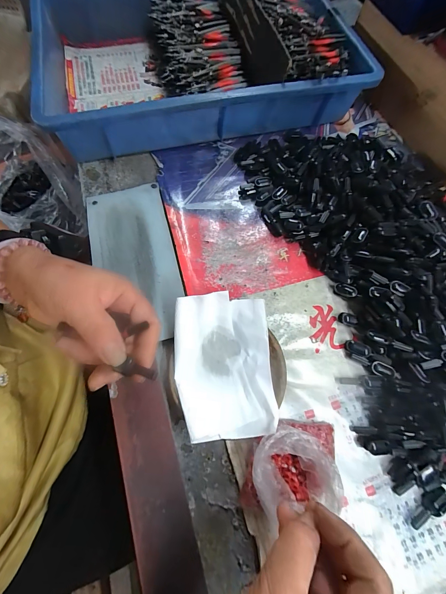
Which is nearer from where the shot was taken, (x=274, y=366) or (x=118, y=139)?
(x=274, y=366)

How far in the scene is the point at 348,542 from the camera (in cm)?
18.8

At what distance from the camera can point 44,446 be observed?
30.9 centimetres

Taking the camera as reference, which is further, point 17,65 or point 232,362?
point 17,65

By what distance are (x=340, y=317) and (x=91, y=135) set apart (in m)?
0.354

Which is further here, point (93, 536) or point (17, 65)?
point (17, 65)

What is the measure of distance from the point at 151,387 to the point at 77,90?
45.7 centimetres

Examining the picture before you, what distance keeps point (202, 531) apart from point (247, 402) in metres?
0.108

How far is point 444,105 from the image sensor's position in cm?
33.3

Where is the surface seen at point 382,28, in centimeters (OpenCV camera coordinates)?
(23.1, -39.2, 35.7)

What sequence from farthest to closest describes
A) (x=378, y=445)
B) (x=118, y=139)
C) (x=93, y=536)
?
(x=93, y=536) → (x=118, y=139) → (x=378, y=445)

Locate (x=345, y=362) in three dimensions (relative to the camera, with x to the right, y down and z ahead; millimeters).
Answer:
(128, 65, 304)

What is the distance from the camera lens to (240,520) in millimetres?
259

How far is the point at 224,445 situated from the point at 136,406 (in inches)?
3.55

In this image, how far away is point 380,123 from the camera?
0.401 metres

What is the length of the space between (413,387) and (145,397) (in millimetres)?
257

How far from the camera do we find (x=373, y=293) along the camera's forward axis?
0.295m

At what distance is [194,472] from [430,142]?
1.665 ft

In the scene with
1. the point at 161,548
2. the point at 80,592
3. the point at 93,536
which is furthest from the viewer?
the point at 80,592

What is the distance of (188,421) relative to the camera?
0.245 m

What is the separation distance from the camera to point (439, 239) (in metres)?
0.299

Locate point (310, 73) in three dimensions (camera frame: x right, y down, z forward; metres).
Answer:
(0.109, -0.281, 0.308)

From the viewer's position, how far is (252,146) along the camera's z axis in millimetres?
361
